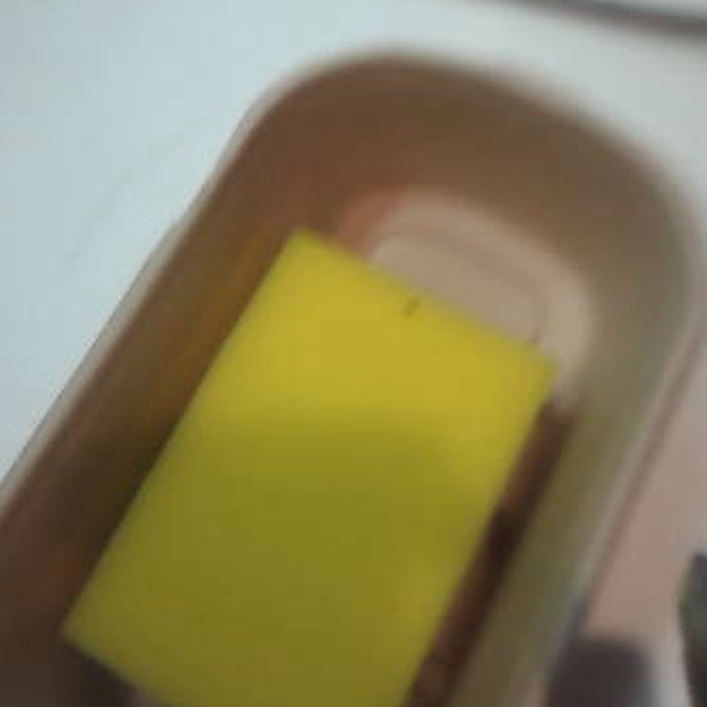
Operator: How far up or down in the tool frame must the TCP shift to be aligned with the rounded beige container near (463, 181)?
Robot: Down by 0.037 metres.
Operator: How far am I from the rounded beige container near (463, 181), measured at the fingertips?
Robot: 0.173 metres.
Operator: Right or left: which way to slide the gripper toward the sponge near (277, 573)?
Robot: Left.
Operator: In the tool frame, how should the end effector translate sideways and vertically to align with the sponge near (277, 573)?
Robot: Left by 0.019 metres; down by 0.085 metres.
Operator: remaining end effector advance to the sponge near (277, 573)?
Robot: 0.079 metres.
